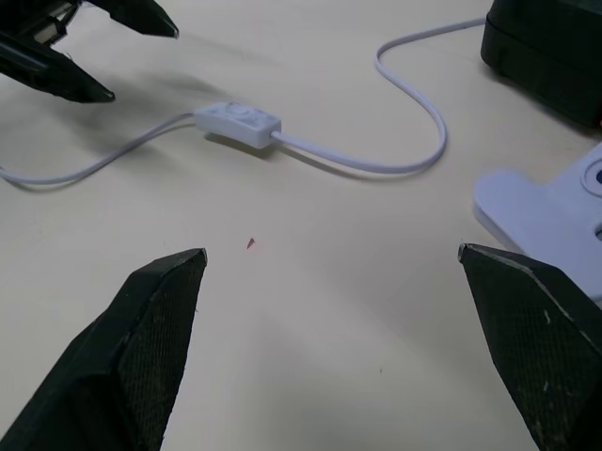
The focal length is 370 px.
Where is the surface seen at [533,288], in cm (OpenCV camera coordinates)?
(4.6, 1.2, 7.0)

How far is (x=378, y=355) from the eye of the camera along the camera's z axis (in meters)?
0.139

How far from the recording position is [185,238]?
0.203 metres

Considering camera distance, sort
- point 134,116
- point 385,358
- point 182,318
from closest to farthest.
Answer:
point 182,318
point 385,358
point 134,116

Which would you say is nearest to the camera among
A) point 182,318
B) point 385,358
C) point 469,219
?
point 182,318

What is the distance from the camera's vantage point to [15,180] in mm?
248

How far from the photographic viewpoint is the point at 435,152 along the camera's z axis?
0.223m

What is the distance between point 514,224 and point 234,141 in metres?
0.174

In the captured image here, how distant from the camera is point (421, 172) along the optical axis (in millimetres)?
218

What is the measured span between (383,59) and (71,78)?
8.89 inches

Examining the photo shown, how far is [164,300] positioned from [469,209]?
175 millimetres

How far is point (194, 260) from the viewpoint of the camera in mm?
94

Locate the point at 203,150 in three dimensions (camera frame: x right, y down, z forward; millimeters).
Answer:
(-62, -50, 249)

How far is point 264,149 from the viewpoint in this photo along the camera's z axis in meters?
0.243

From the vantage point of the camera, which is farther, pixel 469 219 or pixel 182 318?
pixel 469 219

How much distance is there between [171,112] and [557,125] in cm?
26.5

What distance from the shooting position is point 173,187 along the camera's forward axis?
23.0 cm

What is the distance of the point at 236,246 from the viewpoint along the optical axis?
7.69 inches

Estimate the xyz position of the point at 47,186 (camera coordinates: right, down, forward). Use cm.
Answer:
(-16.4, -2.6, 24.2)

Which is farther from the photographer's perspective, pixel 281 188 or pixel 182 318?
pixel 281 188

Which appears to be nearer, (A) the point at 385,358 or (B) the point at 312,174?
(A) the point at 385,358

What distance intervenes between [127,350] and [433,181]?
0.629ft

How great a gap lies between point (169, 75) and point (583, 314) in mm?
325
